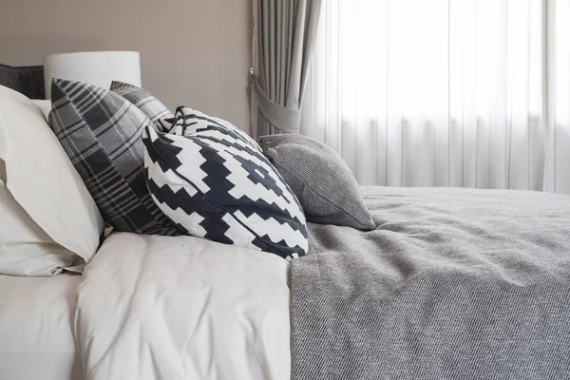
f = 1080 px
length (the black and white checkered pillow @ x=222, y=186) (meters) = 0.44
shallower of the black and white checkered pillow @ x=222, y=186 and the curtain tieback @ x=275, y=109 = black and white checkered pillow
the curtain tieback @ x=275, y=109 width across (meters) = 0.09
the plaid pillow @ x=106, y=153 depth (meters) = 2.45
